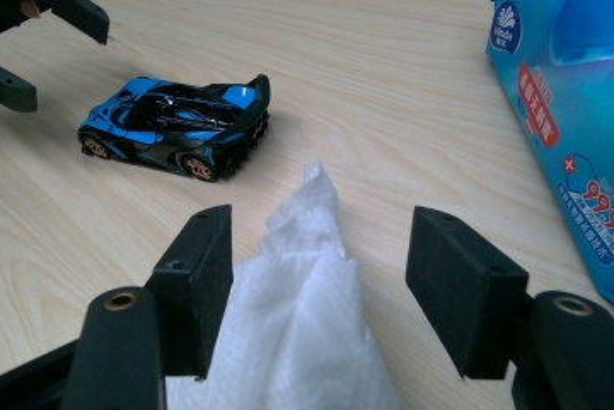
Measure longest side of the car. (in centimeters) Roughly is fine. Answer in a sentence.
Measured along its longest side, the car is about 13 cm.

